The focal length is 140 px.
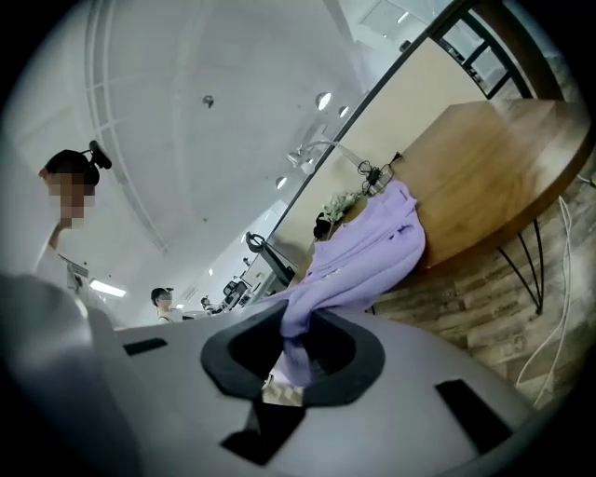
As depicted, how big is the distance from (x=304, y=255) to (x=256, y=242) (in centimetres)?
44.0

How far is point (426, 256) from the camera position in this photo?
0.160m

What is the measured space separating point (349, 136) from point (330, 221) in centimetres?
42.5

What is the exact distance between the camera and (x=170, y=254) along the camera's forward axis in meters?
3.146

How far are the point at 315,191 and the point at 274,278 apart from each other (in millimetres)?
1089

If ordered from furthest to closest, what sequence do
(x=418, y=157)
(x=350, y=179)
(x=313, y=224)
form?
(x=313, y=224) > (x=350, y=179) > (x=418, y=157)

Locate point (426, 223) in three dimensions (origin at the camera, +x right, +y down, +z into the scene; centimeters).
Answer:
(22.8, -1.7, 19.5)

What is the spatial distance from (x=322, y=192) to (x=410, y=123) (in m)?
0.562

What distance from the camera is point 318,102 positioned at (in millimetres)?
2812

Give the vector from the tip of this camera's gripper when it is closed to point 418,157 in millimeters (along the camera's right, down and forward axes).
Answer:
(398, -295, 229)

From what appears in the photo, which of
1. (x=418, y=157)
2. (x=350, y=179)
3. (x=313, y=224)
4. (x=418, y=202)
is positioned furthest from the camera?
(x=313, y=224)

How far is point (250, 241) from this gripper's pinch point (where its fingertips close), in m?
1.062

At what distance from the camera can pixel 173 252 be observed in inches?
126.12

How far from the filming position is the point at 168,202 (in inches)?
100.15

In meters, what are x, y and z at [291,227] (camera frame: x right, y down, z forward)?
(-0.052, -0.042, 1.122)

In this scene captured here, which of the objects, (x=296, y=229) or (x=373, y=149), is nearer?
(x=373, y=149)

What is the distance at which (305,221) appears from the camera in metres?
1.005

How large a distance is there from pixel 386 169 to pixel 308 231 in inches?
26.79

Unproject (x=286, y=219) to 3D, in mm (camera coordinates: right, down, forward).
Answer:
(-87, -107, 1092)

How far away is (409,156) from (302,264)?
0.691 m

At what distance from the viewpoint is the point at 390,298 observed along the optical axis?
2.923 feet

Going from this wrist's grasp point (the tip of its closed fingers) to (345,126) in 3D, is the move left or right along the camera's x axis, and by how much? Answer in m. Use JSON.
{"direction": "right", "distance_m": 0.236}

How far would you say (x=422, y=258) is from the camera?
6.57 inches

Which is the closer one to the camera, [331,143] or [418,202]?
[418,202]

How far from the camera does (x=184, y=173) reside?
8.249ft

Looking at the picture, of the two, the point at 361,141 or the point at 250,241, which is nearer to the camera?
the point at 361,141
